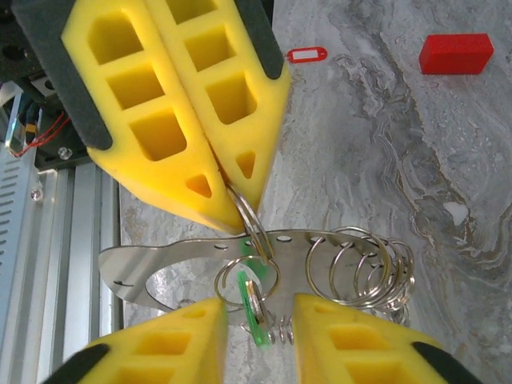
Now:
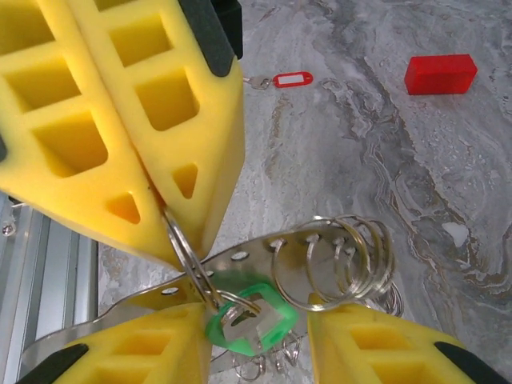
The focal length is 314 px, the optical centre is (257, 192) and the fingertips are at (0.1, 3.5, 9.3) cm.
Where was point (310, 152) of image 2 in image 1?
[321, 129]
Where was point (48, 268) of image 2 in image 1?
[74, 231]
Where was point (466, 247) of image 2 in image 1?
[464, 226]
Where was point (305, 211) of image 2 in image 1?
[314, 187]
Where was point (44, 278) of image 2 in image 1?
[71, 239]
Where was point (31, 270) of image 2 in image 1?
[59, 232]
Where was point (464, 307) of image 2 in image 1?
[456, 280]
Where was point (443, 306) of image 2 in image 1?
[437, 278]
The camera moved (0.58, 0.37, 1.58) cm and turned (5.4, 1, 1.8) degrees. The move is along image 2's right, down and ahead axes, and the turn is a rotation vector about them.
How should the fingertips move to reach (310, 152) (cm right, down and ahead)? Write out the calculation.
In image 1: (321, 129)
Lens distortion: small
Without the rotation = (321, 129) rotated by (-5.4, -1, -1.8) degrees = (313, 158)
Shift in y = 158 - 152 = 6 px, too small to triangulate
Depth by eye ≈ 31.4 cm
Right of the camera = (x - centre x) · depth / focal length = (310 - 257) · 31.4 / 314 = 5.3 cm
Down from the camera = (y - centre y) · depth / focal length = (152 - 192) · 31.4 / 314 = -4.0 cm
Offset = (right, down, depth) - fingertips = (5.3, -4.0, 31.4) - (0.1, 3.5, 9.3) = (5.2, -7.5, 22.1) cm
Between the fingers? no
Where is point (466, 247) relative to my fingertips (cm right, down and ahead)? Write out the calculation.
In image 1: (464, 226)
Lens distortion: small
Without the rotation = (464, 226) rotated by (-5.4, -1, -1.8) degrees = (460, 249)
Shift in x = 460 - 466 = -6 px, too small to triangulate
Depth by eye ≈ 24.3 cm
Right of the camera ≈ 16.4 cm
Down from the camera ≈ 4.3 cm
Offset = (right, down, depth) - fingertips = (16.4, 4.3, 24.3) - (0.1, 3.5, 9.3) = (16.3, 0.8, 15.0) cm
Between the fingers? no
